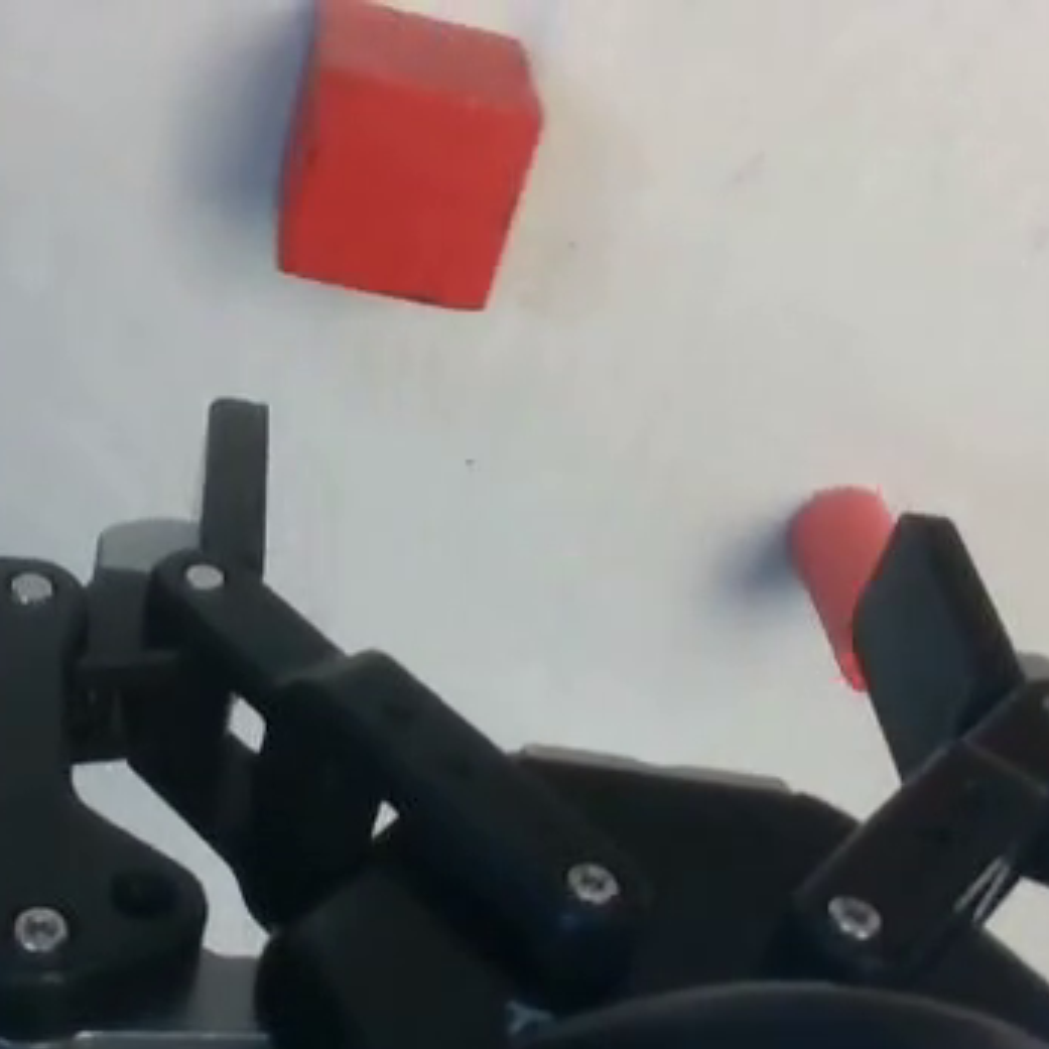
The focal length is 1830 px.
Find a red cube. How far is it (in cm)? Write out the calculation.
Position in the image: (412, 149)
Edge pixels: (292, 130), (526, 179)
Size in pixels = √((526 − 292)² + (179 − 130)²) = 239 px
Actual size ≈ 5.4 cm
Depth = focal length × actual size ÷ size in pixels = 1830 × 5.4 ÷ 239 = 41.3 cm
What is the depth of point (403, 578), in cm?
54.1
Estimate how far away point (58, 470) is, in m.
0.52
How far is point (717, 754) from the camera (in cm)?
58.4
